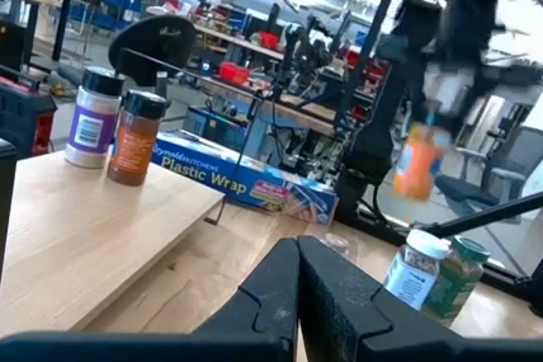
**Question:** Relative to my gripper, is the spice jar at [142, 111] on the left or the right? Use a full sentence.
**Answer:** In the photo, the spice jar at [142, 111] is found to the left of the gripper.

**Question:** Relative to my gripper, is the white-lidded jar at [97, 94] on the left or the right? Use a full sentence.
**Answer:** In the photo, the white-lidded jar at [97, 94] is found to the left of the gripper.

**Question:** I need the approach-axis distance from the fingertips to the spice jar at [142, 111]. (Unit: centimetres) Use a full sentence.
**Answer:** For the fingertips to be even with the spice jar at [142, 111], the arm must advance 36.0cm.

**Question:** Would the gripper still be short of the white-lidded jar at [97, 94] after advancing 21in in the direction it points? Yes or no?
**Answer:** no

